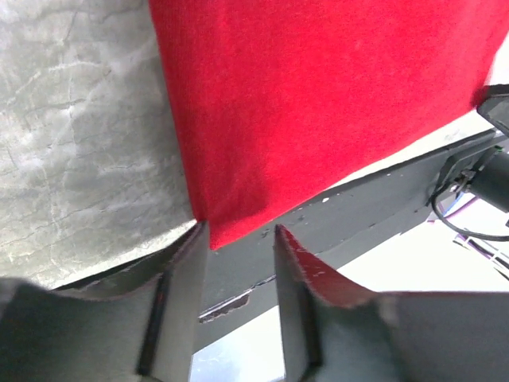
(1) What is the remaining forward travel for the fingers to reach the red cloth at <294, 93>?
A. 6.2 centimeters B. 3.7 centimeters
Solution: B. 3.7 centimeters
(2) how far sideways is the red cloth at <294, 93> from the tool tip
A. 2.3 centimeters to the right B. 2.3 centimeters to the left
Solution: A. 2.3 centimeters to the right
